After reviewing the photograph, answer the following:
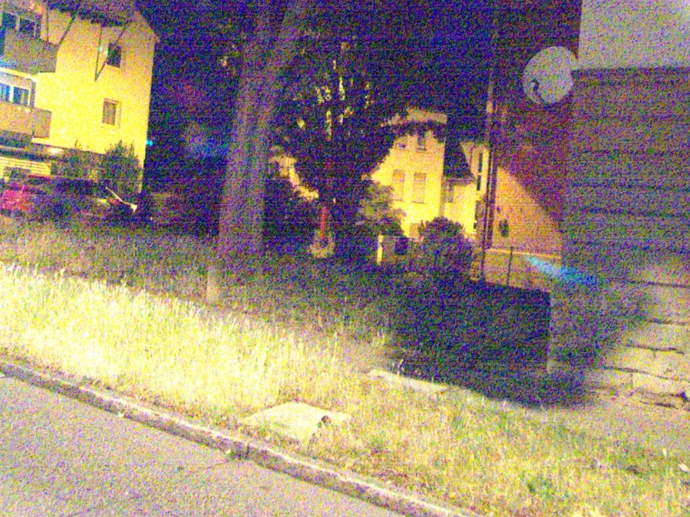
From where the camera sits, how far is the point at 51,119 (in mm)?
30777

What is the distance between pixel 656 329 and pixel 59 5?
99.4ft

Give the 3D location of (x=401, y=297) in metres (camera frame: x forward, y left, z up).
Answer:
(12.57, -0.90, -0.59)

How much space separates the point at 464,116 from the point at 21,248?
38.4m

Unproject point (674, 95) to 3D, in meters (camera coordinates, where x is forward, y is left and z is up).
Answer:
(7.02, -2.97, 1.42)

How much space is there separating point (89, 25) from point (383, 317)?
28398 mm

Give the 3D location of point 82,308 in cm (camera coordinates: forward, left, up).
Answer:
(773, 271, -50)

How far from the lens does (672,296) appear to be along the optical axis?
705cm

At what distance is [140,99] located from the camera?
36.8 m

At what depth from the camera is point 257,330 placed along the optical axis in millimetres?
8287

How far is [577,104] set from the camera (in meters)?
7.41

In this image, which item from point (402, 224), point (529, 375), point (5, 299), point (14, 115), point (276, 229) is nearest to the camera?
point (5, 299)

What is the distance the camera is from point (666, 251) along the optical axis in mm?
7104

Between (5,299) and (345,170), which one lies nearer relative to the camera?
(5,299)

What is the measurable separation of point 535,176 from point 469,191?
23239mm

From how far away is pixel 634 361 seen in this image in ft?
23.5

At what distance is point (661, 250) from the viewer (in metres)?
7.12

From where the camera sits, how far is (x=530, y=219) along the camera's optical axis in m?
21.3

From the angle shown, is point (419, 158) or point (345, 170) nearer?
point (345, 170)

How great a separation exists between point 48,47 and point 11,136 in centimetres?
388

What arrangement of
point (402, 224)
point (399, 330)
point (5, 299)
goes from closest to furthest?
point (5, 299)
point (399, 330)
point (402, 224)

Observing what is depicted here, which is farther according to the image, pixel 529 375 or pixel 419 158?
pixel 419 158

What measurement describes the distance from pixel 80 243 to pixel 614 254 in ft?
31.1
